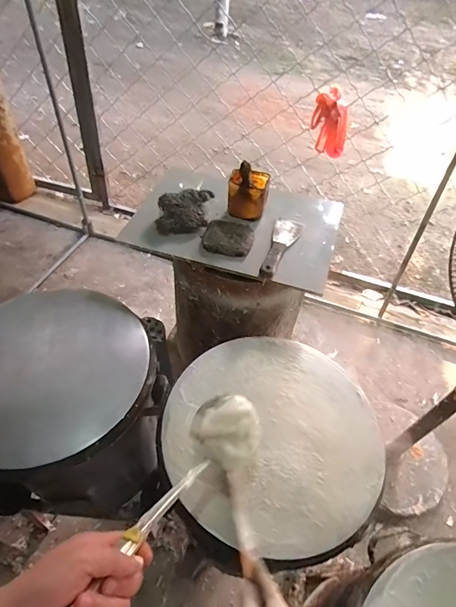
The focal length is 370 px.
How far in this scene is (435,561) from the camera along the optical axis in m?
0.549

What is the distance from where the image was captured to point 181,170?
7.981ft

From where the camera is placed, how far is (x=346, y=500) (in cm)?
60.8

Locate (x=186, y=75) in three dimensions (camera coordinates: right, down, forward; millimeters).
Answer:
(-217, -1193, 1962)

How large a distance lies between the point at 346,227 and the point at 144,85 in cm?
151.1

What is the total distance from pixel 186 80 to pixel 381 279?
1.562 m

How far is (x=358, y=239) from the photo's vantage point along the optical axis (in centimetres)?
252.6

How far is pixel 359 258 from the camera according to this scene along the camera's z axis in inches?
93.53

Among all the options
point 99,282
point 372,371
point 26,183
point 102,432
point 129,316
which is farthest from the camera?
point 26,183

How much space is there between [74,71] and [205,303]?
1.968 m

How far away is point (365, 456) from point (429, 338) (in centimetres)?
146.5

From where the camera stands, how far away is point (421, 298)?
2224mm

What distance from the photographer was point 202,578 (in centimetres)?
117.4

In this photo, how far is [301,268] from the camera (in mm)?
832

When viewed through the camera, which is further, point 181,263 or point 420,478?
point 420,478

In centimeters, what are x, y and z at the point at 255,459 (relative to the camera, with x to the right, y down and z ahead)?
(4.6, 26.4, 62.7)

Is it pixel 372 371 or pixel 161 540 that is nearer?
pixel 161 540

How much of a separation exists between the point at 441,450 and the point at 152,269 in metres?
1.593

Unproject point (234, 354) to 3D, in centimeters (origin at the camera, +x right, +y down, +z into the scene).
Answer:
(1.3, 10.5, 77.2)

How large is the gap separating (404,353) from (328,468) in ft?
4.489

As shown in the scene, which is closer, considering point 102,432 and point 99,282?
point 102,432

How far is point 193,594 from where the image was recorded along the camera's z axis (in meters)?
1.154

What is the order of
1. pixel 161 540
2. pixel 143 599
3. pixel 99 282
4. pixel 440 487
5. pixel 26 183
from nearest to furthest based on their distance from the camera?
pixel 143 599 → pixel 161 540 → pixel 440 487 → pixel 99 282 → pixel 26 183
